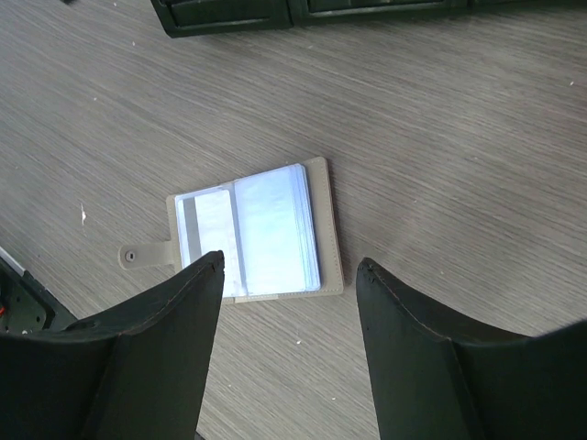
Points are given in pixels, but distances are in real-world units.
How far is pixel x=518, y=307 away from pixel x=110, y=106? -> 41 cm
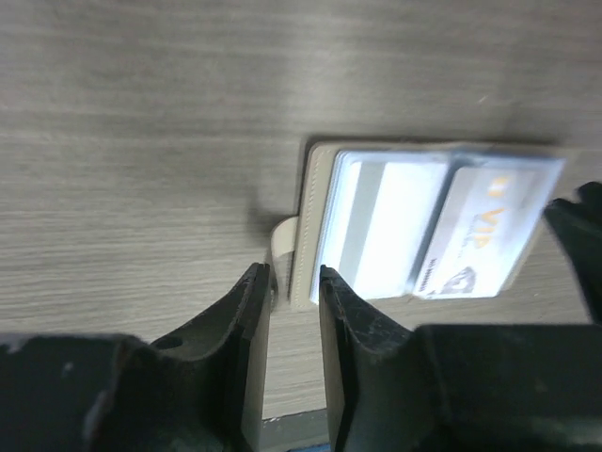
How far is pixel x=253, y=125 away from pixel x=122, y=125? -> 5 cm
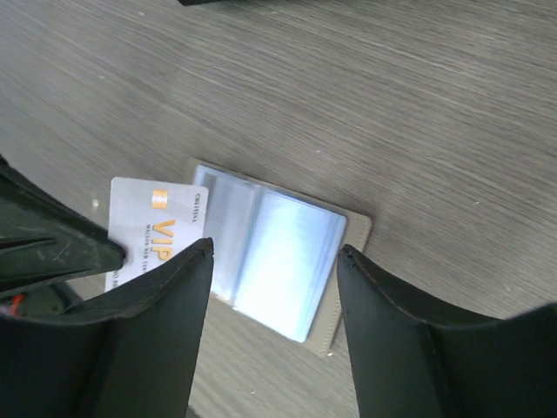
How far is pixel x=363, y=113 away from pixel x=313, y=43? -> 6 cm
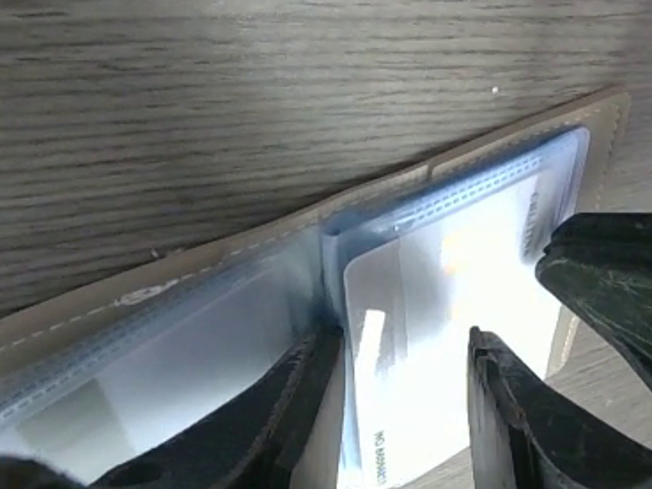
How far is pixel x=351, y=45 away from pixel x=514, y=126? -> 5 cm
